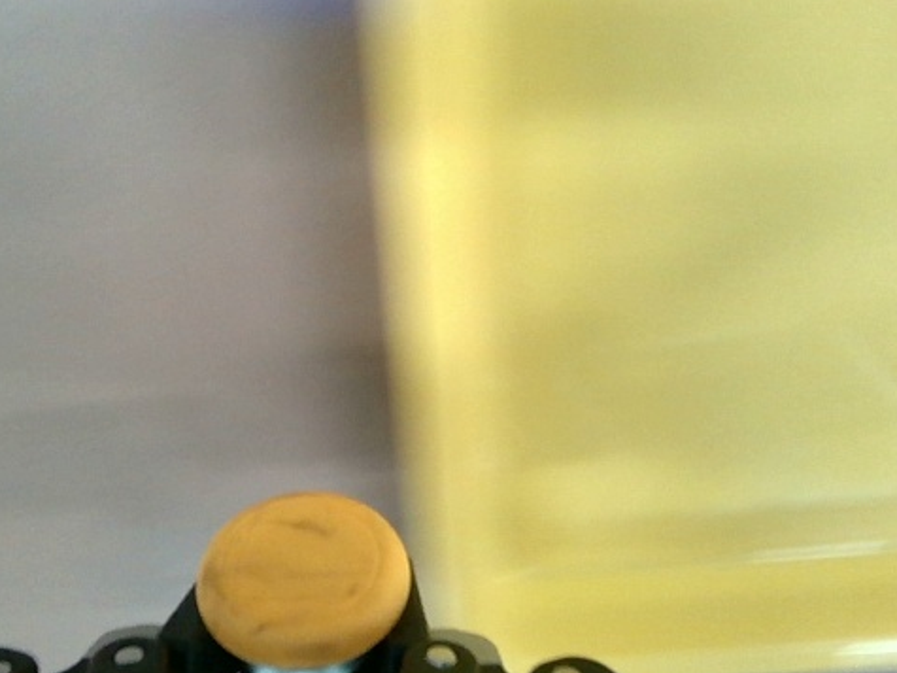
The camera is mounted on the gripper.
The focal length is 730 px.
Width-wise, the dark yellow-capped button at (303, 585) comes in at 4 centimeters.
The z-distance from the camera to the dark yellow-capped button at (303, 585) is 12 centimeters.
